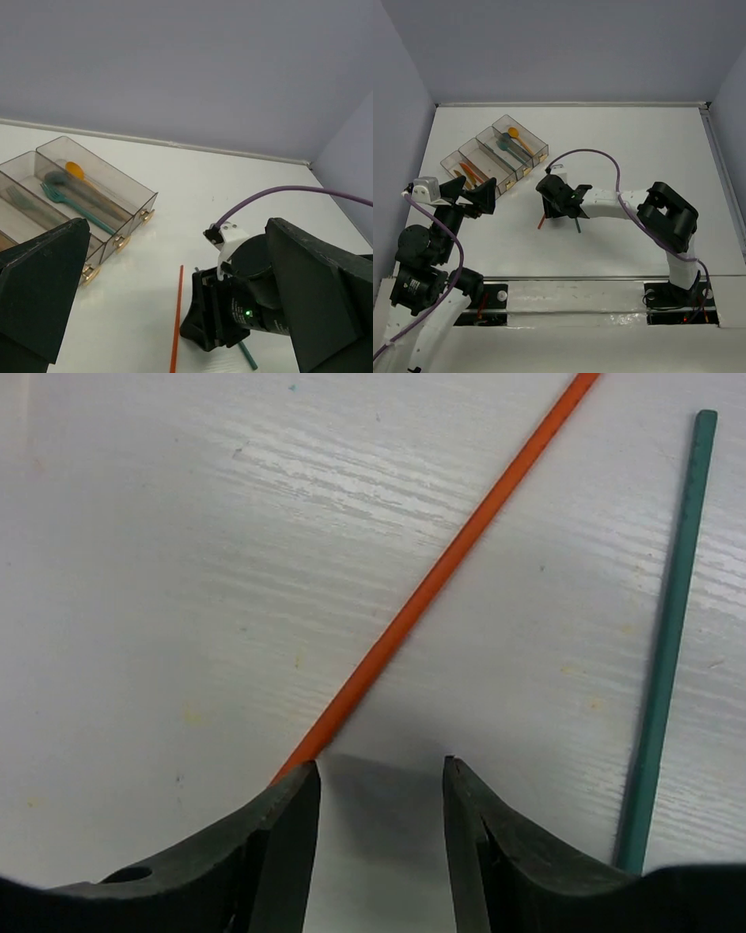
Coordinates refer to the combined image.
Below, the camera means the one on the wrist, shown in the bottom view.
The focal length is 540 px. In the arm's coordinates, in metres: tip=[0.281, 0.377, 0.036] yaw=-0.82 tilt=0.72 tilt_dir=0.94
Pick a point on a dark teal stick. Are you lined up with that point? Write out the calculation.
Dark teal stick: at (663, 645)
Where the gripper would land if it went straight down: (385, 764)
Gap right in the image: about 0.073 m
Gap up in the image: about 0.034 m
Image right, in the arm's axes = (cos(yaw), sin(yaw)) = (cos(-0.82), sin(-0.82)) = (0.682, -0.731)
Image up, in the arm's axes = (-sin(yaw), cos(yaw)) = (0.731, 0.682)
Move = gap right * image right + gap up * image up = 0.073 * (0.682, -0.731) + 0.034 * (0.731, 0.682) = (0.075, -0.030) m
Goal = tip + move = (0.281, 0.377) + (0.075, -0.030) = (0.356, 0.347) m
Distance to move = sqrt(0.075^2 + (-0.030)^2) = 0.081 m
Lined up (within 0.02 m)? 0.081 >= 0.02, so no
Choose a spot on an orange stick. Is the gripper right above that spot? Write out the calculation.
Orange stick: at (439, 578)
Where the gripper would land if it went straight down: (385, 764)
Gap right in the image: about 0.016 m
Gap up in the image: about 0.052 m
Image right, in the arm's axes = (cos(yaw), sin(yaw)) = (cos(-0.82), sin(-0.82)) = (0.682, -0.731)
Image up, in the arm's axes = (-sin(yaw), cos(yaw)) = (0.731, 0.682)
Move = gap right * image right + gap up * image up = 0.016 * (0.682, -0.731) + 0.052 * (0.731, 0.682) = (0.049, 0.024) m
Goal = tip + move = (0.281, 0.377) + (0.049, 0.024) = (0.330, 0.401) m
Distance to move = sqrt(0.049^2 + 0.024^2) = 0.055 m
Lined up (within 0.02 m)? 0.055 >= 0.02, so no
